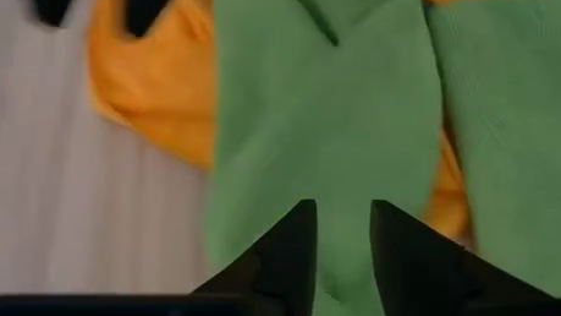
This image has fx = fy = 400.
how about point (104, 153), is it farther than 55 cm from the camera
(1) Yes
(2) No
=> 2
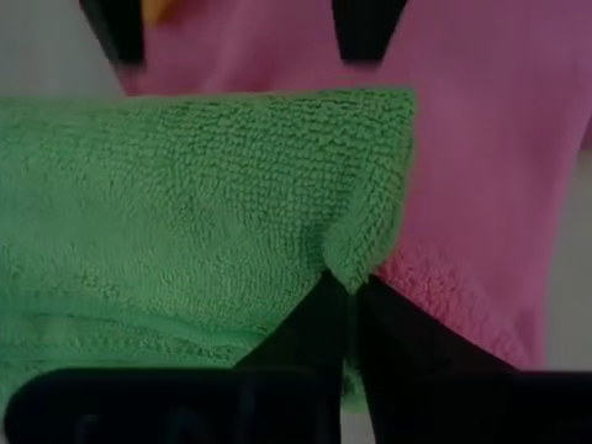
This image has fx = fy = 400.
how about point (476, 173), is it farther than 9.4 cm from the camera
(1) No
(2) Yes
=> 2
